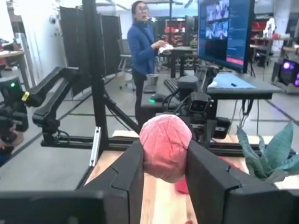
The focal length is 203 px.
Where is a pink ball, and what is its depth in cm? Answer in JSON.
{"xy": [165, 148], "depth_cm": 10.0}
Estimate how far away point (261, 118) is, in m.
3.171
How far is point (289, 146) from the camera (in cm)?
51.0
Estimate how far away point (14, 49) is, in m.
3.846
